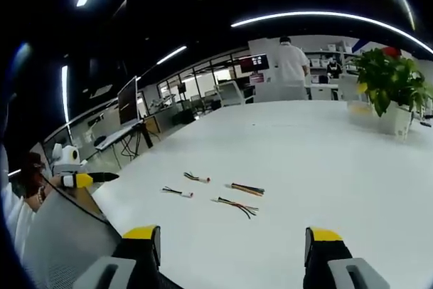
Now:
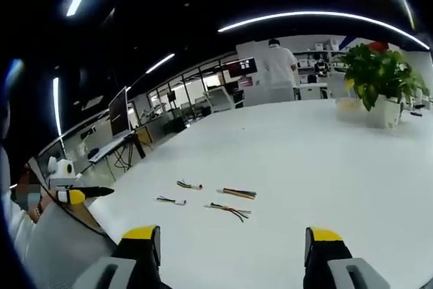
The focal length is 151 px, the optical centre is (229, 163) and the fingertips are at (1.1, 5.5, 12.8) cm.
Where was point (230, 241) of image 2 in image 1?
[236, 237]
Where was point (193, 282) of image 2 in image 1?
[194, 278]
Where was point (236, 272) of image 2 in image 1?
[240, 270]
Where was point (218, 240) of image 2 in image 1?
[224, 236]
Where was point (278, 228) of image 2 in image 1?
[284, 226]
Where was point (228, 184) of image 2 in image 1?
[237, 180]
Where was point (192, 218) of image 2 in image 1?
[198, 212]
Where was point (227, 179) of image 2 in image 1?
[235, 173]
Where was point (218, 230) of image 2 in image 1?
[224, 225]
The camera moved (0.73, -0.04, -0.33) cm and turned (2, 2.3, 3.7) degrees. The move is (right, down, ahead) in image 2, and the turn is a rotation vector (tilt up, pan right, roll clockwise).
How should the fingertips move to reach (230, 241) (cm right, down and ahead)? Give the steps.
Match in image 1: (236, 237)
Lens distortion: small
Corrected for the turn = (236, 237) rotated by (-2, -2.3, -3.7) degrees = (235, 243)
Shift in x = 235 - 230 = 5 px, too small to triangulate
Estimated depth ≈ 19.9 cm
Right of the camera ≈ 0.2 cm
Down from the camera ≈ 11.4 cm
From the fingertips = (right, down, depth) - fingertips = (0.2, 11.4, 19.9) - (1.1, 5.5, 12.8) = (-0.9, 5.9, 7.1) cm
Between the fingers? no
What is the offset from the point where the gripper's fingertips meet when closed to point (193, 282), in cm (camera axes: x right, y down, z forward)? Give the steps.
Match in image 1: (194, 278)
Lens distortion: too large to triangulate
Estimated depth ≈ 14.8 cm
Right of the camera ≈ -4.7 cm
Down from the camera ≈ 15.7 cm
From the fingertips = (right, down, depth) - fingertips = (-4.7, 15.7, 14.8) - (1.1, 5.5, 12.8) = (-5.8, 10.2, 2.0) cm
Between the fingers? no
